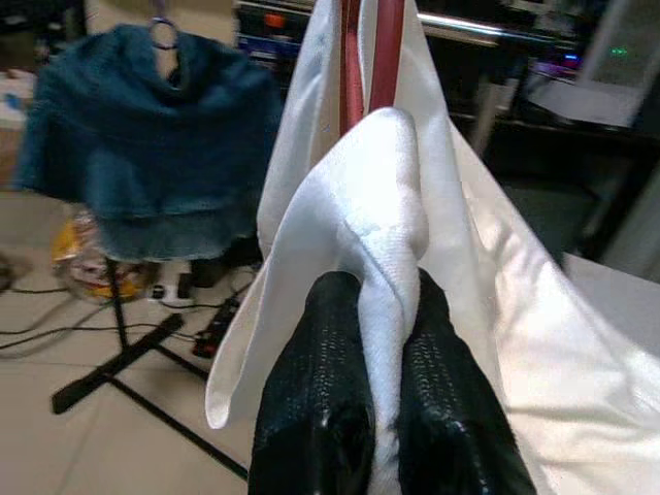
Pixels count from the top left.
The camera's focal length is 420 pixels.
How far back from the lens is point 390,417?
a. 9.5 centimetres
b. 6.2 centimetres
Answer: b. 6.2 centimetres
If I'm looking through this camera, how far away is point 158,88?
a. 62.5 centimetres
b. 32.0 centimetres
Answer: a. 62.5 centimetres
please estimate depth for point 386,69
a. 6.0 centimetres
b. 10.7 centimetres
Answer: b. 10.7 centimetres
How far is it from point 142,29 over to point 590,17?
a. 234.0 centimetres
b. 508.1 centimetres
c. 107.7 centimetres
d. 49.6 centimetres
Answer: c. 107.7 centimetres
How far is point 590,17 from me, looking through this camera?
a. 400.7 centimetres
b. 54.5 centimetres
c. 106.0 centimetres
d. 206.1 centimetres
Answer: c. 106.0 centimetres
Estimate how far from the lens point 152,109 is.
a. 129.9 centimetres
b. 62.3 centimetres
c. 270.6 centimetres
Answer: b. 62.3 centimetres
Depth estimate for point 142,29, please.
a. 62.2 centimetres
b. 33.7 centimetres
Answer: a. 62.2 centimetres
